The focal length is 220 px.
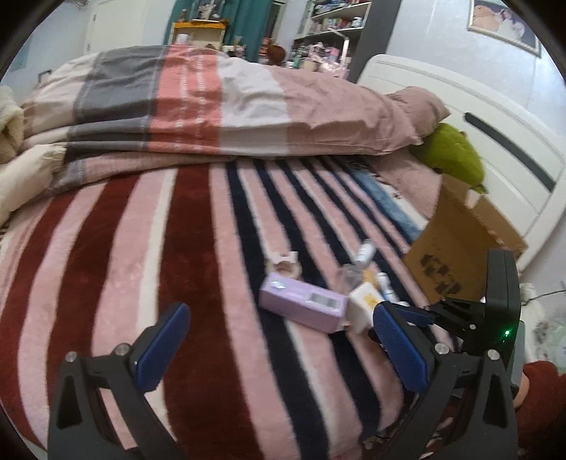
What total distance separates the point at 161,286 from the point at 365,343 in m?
0.249

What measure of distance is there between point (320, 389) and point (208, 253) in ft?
0.686

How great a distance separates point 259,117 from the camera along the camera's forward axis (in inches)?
17.16

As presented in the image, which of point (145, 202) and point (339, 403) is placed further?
point (145, 202)

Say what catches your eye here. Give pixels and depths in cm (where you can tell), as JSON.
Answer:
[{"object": "green plush cushion", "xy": [455, 155], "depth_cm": 55.6}, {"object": "yellow cabinet", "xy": [198, 30]}, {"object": "fleece blanket", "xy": [183, 255], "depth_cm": 25.6}, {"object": "white headboard", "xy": [495, 134]}, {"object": "folded duvet", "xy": [212, 105], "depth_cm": 40.5}]

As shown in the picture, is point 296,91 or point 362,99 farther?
point 362,99

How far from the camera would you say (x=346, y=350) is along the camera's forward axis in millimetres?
216

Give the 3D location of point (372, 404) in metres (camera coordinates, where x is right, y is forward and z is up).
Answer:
(0.098, 0.169, -0.178)

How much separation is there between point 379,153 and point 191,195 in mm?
546

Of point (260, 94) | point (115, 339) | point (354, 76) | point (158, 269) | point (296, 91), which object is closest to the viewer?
point (115, 339)

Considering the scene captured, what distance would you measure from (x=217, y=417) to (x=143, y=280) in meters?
0.169

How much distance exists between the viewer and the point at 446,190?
229 millimetres

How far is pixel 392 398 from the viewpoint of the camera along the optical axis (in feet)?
0.574

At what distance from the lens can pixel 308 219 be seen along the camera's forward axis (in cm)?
38.2

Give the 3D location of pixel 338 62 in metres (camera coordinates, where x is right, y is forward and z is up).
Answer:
(0.491, 1.371, 1.537)

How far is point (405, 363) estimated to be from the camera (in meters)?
0.070

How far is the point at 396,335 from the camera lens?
8.2 cm

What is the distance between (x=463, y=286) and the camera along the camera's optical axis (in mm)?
227
